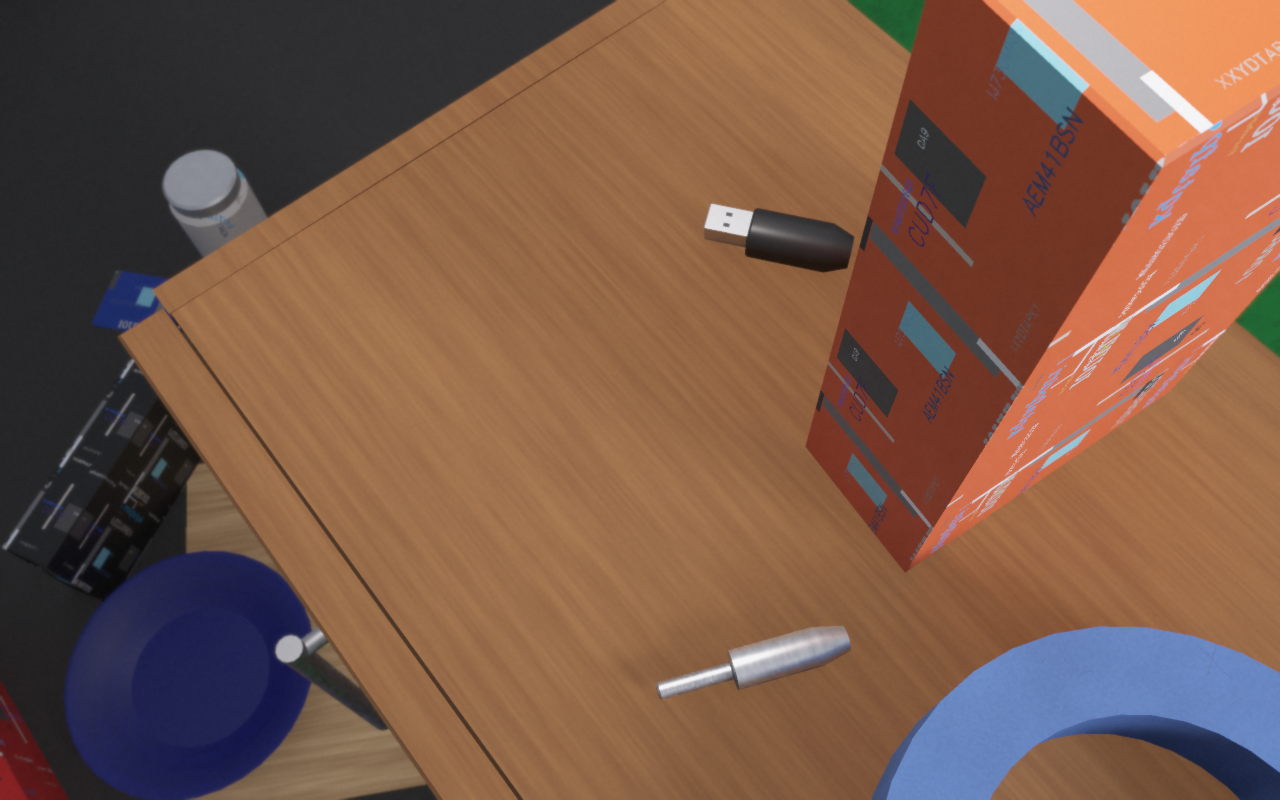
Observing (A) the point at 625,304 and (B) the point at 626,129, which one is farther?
(B) the point at 626,129

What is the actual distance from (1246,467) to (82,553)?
2.422 ft

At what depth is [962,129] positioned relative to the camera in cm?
15.8

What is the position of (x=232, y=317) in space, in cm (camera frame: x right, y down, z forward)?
(-11.1, -2.2, 30.8)

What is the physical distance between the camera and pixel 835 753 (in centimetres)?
25.5

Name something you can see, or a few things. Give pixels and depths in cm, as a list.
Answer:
- plate (186,676): 80.6 cm

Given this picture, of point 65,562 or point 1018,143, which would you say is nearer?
point 1018,143

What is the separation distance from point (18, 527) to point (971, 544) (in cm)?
69.9

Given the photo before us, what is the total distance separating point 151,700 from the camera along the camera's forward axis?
2.622ft

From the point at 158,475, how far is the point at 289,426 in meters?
0.605

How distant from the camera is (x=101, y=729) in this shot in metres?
0.781

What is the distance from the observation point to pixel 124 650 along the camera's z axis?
0.810 meters

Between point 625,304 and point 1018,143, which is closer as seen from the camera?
point 1018,143

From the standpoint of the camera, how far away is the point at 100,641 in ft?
2.640

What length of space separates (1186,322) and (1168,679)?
7.5 centimetres

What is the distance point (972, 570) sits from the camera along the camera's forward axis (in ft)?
0.892

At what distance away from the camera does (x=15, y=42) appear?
1075 mm

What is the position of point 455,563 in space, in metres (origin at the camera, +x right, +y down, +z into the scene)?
(-0.045, 0.040, 0.276)
